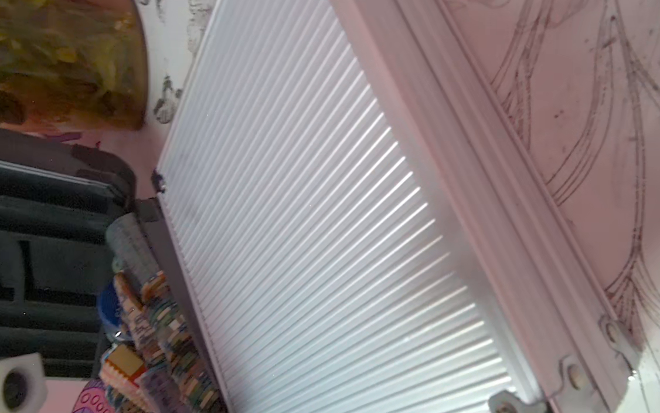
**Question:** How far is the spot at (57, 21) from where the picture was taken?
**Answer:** Around 444 millimetres.

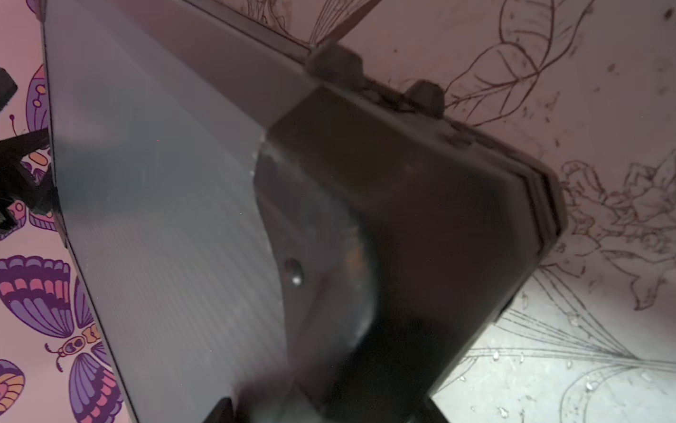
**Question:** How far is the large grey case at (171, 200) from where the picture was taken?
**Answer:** Around 107 millimetres.

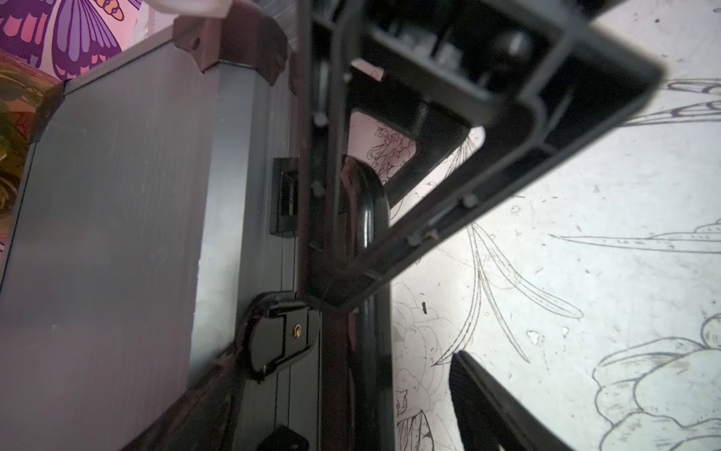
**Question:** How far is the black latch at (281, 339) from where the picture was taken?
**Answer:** Around 105 millimetres.

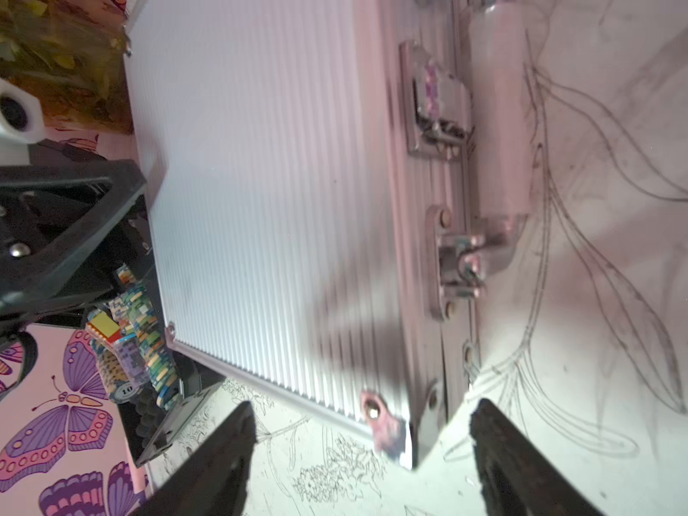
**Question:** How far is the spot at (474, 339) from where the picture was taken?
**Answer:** Around 124 millimetres.

